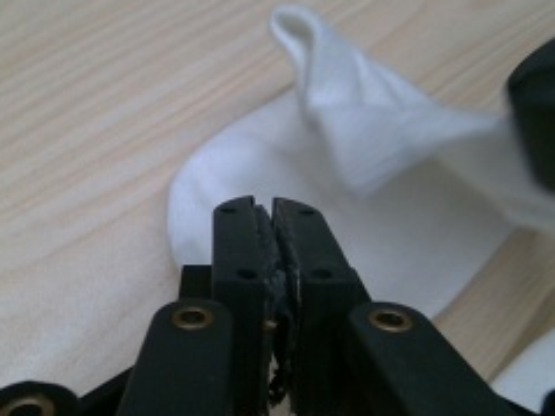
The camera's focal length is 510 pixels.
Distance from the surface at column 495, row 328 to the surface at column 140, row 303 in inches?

3.8 inches

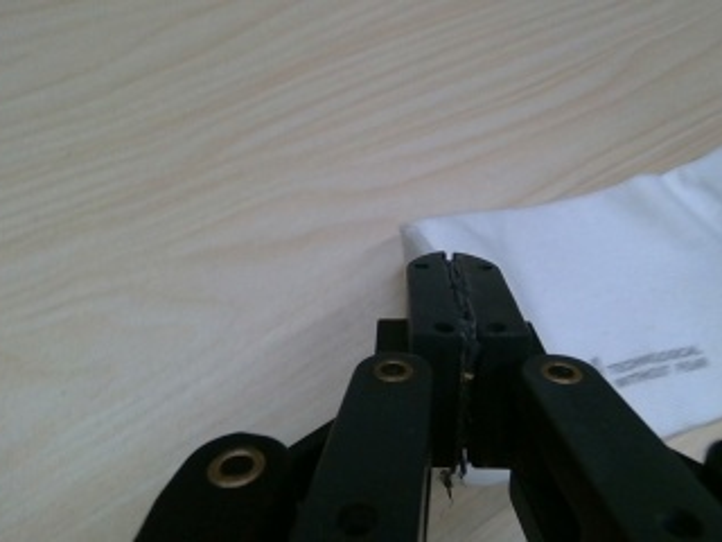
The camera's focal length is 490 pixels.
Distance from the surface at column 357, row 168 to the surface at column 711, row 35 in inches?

7.3 inches

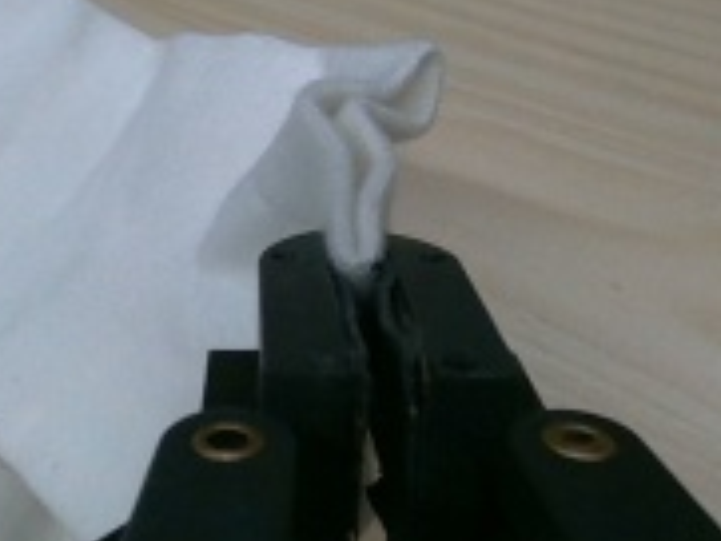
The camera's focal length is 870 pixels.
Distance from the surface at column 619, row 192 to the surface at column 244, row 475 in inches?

5.5 inches

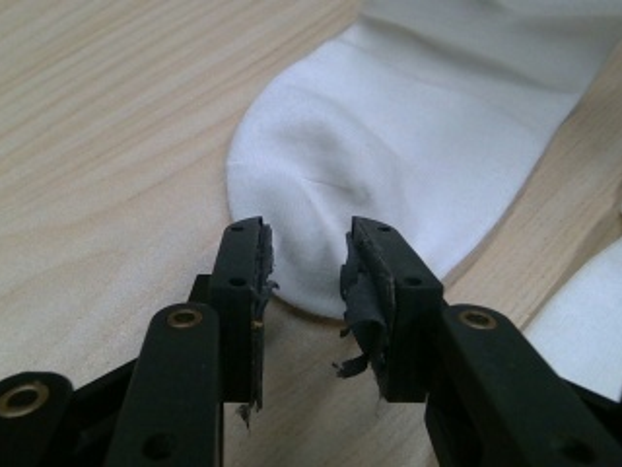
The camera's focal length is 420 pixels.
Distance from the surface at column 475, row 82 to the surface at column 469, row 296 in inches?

3.2 inches

